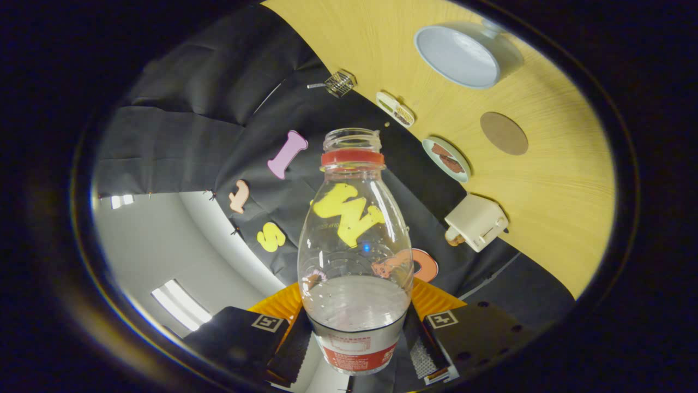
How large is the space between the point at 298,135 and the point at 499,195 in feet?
3.105

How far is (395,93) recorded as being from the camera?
0.390 m

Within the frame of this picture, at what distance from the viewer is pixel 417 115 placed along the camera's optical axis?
42.3cm

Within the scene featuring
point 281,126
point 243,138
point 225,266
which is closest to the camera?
point 281,126

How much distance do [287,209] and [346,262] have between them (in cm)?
104.0

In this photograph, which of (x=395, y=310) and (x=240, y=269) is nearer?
(x=395, y=310)

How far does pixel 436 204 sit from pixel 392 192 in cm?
20.8

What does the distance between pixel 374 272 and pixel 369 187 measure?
1.69 inches

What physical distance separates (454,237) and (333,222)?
0.592 meters

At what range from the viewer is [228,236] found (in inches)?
54.28

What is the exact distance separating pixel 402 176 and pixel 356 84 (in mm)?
480

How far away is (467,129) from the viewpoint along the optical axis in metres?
0.279

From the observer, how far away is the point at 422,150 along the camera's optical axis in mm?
693

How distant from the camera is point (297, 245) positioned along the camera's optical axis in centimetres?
108.8

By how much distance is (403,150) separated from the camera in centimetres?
72.2

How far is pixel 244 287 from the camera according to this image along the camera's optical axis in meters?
1.289

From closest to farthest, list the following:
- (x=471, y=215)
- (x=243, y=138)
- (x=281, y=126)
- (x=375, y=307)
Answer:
(x=375, y=307) → (x=471, y=215) → (x=281, y=126) → (x=243, y=138)

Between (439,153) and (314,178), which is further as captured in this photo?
(314,178)

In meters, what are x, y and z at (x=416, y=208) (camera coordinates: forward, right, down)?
(0.763, 0.281, 0.028)

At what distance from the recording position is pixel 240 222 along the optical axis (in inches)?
48.69

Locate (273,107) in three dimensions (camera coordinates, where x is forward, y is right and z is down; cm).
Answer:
(86.4, -49.1, -66.9)

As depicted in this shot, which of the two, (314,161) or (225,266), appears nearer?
(314,161)

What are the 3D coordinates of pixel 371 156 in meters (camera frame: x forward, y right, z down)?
(0.080, 0.008, -0.025)
